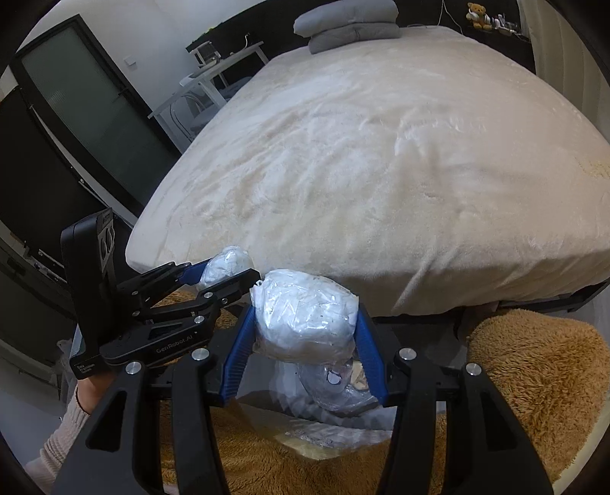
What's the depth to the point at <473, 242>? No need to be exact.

Roughly 23 cm.

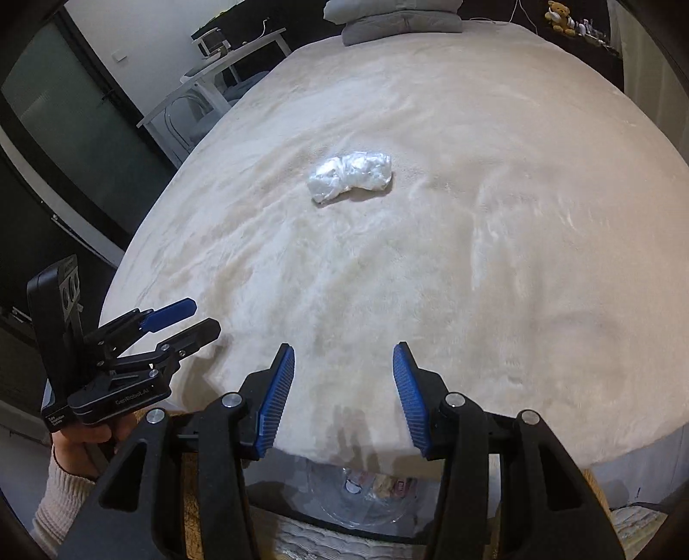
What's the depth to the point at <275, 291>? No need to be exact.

Roughly 29 cm.

